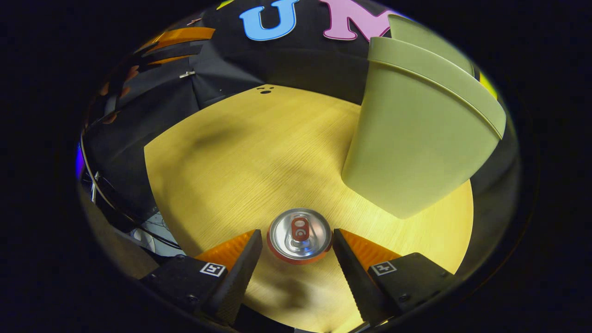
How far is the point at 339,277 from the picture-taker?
156 millimetres

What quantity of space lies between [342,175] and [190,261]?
272 millimetres

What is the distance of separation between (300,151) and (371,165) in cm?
17.0

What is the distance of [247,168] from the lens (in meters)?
0.30

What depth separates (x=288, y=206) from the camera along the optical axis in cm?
24.4

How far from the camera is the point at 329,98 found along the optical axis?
54.9 cm

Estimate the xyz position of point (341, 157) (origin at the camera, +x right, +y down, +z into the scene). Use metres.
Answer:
(0.099, -0.036, 0.322)

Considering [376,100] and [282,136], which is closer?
[376,100]

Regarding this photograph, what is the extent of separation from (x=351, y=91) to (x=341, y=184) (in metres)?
0.45

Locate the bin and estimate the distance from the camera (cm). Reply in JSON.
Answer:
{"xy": [416, 139], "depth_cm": 12.6}

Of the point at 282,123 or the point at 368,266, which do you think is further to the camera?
the point at 282,123

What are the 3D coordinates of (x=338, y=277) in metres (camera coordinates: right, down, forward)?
(0.060, 0.174, 0.157)

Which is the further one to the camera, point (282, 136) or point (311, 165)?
point (282, 136)

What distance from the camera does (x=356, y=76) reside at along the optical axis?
1.276 feet

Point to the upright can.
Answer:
[299,235]

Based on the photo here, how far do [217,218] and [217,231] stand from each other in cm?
2.7

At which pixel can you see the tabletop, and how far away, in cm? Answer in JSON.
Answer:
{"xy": [259, 152], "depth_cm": 33.0}

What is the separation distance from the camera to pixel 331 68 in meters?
0.42

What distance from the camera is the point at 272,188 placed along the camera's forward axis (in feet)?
0.88

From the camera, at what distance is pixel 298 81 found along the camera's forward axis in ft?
1.89
